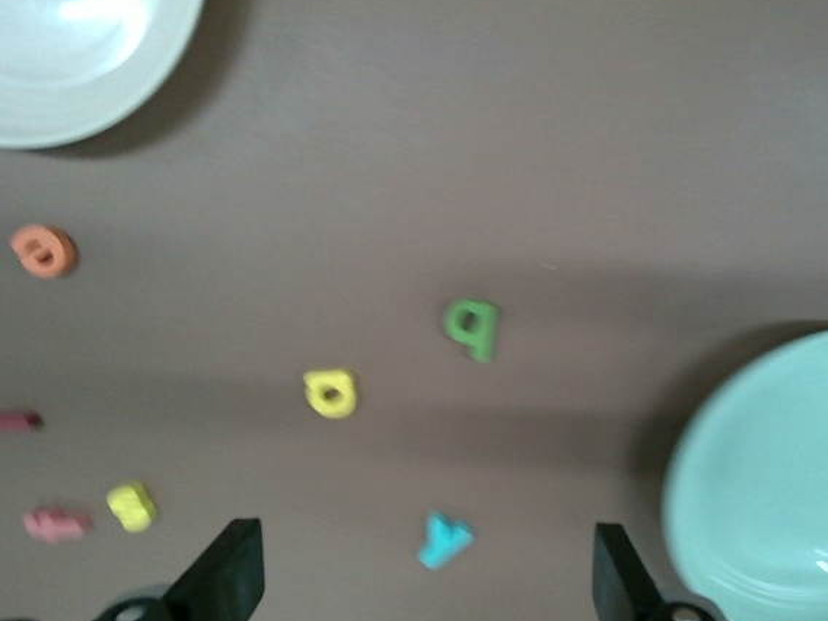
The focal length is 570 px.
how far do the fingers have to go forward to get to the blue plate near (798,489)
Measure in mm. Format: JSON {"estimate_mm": 161}
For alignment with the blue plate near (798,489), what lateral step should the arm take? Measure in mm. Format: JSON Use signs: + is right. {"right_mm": 207}
